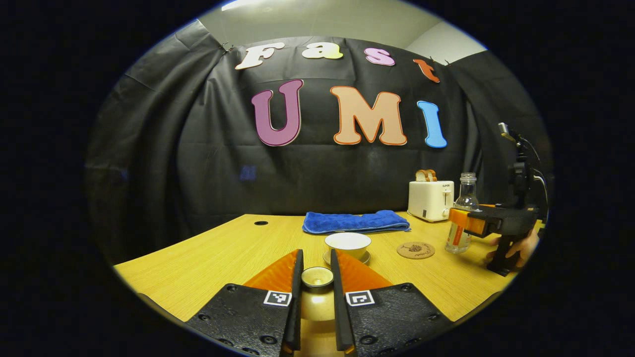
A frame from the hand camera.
depth of the worktop at x=208, y=258
[centimetres] Just the number. Answer: 23.8
depth of pixel x=241, y=94
[centimetres] Just the number. Answer: 62.6
depth of pixel x=438, y=198
[centimetres] Just the number. Answer: 41.7
depth of pixel x=220, y=241
[centimetres] Just the number. Answer: 33.6
